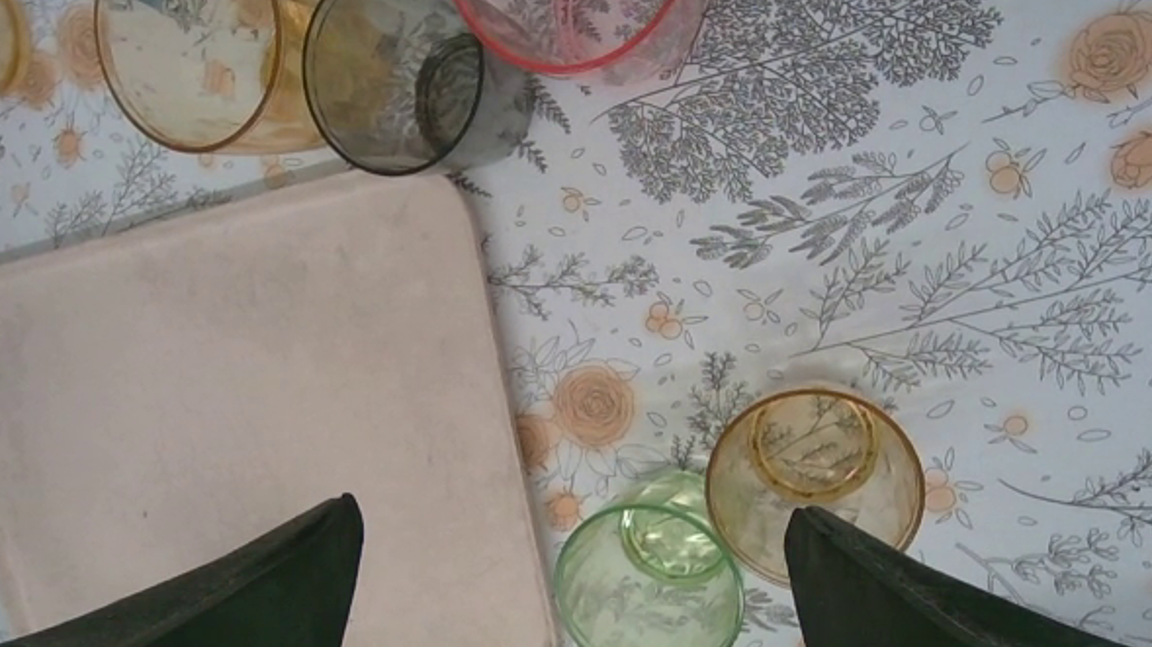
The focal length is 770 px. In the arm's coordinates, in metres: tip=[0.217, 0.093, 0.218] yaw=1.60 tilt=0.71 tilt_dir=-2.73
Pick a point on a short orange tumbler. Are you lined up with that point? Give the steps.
Short orange tumbler: pixel (814, 468)
Going straight down, the gripper lands at: (722, 369)
Offset right in the image ≈ 0.042 m
Offset up in the image ≈ -0.041 m
Image right, in the arm's axes = (cos(yaw), sin(yaw)) = (cos(1.60), sin(1.60)) = (-0.029, 1.000)
Image up, in the arm's axes = (-sin(yaw), cos(yaw)) = (-1.000, -0.029)
Move = offset right × image right + offset up × image up = 0.042 × (-0.029, 1.000) + (-0.041) × (-1.000, -0.029) = (0.040, 0.043) m
New position = tip + move = (0.217, 0.093) + (0.040, 0.043) = (0.257, 0.136) m
Distance to move = √(0.040² + 0.043²) = 0.059 m
Lined up (within 0.02 m)? 0.059 ≥ 0.02, so no
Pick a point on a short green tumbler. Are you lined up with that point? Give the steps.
Short green tumbler: pixel (650, 589)
Going straight down, the gripper lands at: (722, 369)
Offset right in the image ≈ -0.016 m
Offset up in the image ≈ -0.080 m
Image right, in the arm's axes = (cos(yaw), sin(yaw)) = (cos(1.60), sin(1.60)) = (-0.029, 1.000)
Image up, in the arm's axes = (-sin(yaw), cos(yaw)) = (-1.000, -0.029)
Move = offset right × image right + offset up × image up = -0.016 × (-0.029, 1.000) + (-0.080) × (-1.000, -0.029) = (0.080, -0.014) m
New position = tip + move = (0.217, 0.093) + (0.080, -0.014) = (0.297, 0.079) m
Distance to move = √(0.080² + (-0.014)²) = 0.081 m
Lined up (within 0.02 m)? 0.081 ≥ 0.02, so no
